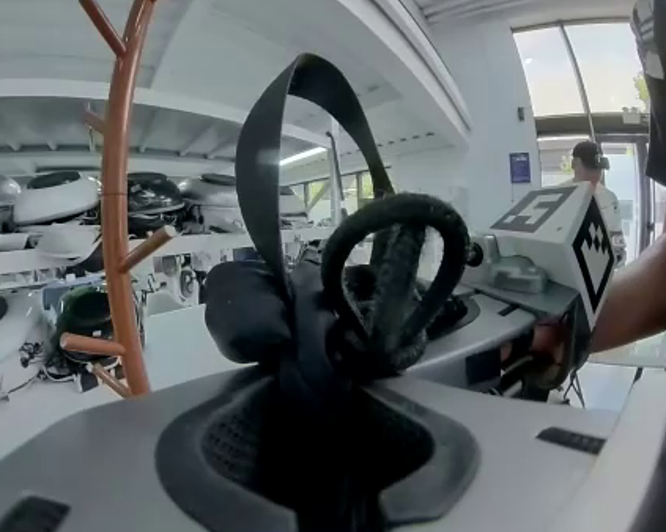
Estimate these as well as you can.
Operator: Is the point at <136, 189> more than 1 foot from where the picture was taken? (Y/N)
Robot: Y
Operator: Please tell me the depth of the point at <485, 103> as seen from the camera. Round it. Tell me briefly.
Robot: From where the picture was taken, the point at <485, 103> is about 10 feet away.
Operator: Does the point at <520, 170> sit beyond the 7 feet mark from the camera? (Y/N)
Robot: Y
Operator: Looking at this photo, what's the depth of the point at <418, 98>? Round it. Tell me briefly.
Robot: Along the camera's viewing axis, the point at <418, 98> is 7 feet out.
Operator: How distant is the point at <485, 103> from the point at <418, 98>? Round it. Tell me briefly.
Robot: Between the point at <418, 98> and the point at <485, 103>, the distance is 7 feet.
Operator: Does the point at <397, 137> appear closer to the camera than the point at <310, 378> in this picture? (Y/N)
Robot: N
